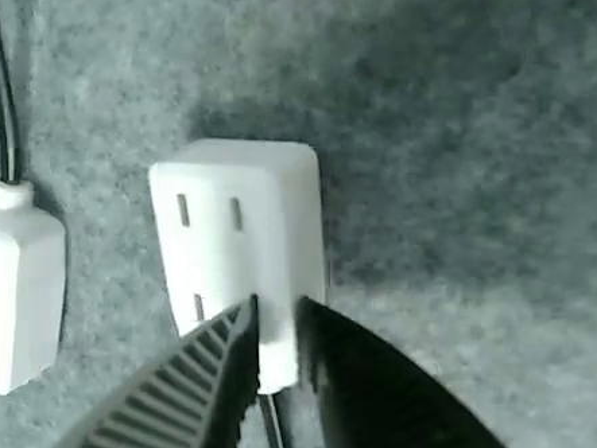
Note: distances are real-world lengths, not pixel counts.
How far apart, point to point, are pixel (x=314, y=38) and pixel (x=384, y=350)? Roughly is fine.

3 inches.

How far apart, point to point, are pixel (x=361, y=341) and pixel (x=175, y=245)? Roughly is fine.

2 inches.

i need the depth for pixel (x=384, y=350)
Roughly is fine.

4 inches.

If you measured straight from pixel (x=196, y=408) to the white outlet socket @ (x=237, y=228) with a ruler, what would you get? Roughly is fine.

2 inches.

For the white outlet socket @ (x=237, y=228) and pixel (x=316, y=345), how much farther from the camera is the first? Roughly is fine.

1 inch.

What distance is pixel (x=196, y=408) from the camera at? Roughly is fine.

4 inches.

